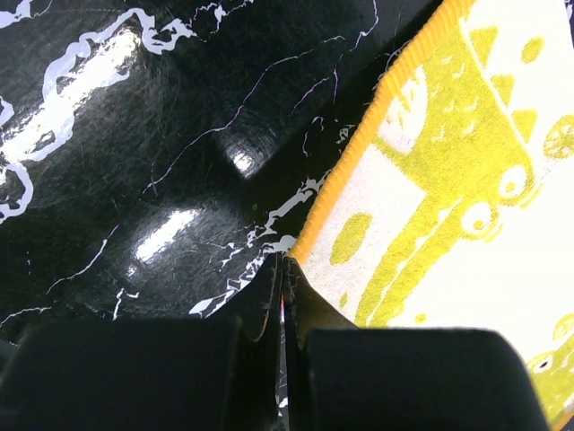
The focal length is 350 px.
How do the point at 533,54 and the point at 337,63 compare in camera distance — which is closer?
the point at 337,63

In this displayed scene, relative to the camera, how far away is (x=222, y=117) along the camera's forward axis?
178 mm

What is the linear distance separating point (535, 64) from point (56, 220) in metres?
0.290

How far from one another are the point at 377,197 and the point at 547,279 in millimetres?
203

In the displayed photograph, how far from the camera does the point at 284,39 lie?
0.565 ft

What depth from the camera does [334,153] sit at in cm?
20.3

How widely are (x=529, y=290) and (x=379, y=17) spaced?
0.262 metres

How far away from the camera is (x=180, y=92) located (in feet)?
0.550

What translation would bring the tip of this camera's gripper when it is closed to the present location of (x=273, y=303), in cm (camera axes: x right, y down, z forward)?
(-0.2, 0.5, -5.0)

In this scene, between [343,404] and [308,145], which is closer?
[343,404]

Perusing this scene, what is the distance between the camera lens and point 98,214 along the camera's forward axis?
0.178 metres

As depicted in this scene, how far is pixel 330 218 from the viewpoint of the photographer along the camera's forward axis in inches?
8.38

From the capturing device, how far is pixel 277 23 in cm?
16.9

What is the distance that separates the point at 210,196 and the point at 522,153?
21.3 cm

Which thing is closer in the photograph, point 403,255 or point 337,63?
point 337,63

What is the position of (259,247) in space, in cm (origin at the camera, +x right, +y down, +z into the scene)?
(-1.7, 1.7, 21.2)

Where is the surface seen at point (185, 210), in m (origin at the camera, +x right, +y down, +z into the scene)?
(-0.056, -0.004, 0.191)

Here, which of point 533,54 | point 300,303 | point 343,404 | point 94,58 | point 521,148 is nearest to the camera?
point 343,404

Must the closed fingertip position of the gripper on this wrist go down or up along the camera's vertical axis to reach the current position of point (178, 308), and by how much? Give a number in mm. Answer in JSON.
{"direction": "down", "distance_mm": 35}

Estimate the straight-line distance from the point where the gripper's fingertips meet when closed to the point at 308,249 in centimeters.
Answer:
5.9

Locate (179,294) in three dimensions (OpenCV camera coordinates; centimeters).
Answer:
(-6.5, 4.5, 20.9)

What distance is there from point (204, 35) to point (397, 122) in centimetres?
11.4

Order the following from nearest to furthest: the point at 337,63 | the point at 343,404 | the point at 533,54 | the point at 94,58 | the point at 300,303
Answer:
1. the point at 343,404
2. the point at 300,303
3. the point at 94,58
4. the point at 337,63
5. the point at 533,54

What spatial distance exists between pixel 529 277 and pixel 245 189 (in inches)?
10.18

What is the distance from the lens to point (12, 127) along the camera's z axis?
154mm

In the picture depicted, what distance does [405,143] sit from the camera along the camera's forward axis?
0.209 meters

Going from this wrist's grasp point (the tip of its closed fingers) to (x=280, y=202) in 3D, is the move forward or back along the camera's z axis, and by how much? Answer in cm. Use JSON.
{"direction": "forward", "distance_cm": 5.6}
